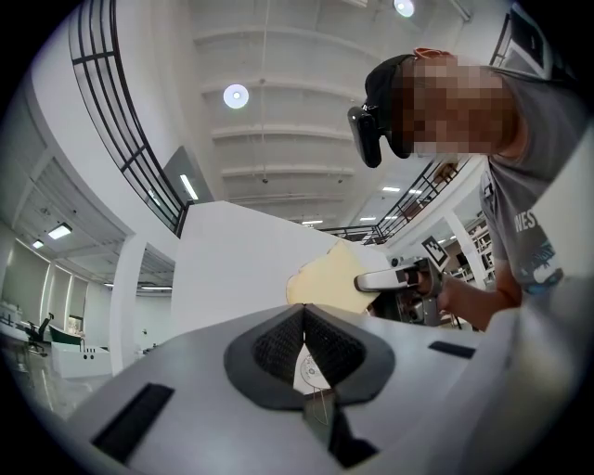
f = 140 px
[INFO] camera-to-pixel [189, 133] distance: 236 cm
[INFO] camera-to-pixel [286, 160] distance: 509 cm
[INFO] camera-to-pixel [236, 308] distance: 186 cm
[INFO] camera-to-pixel [217, 203] distance: 276 cm
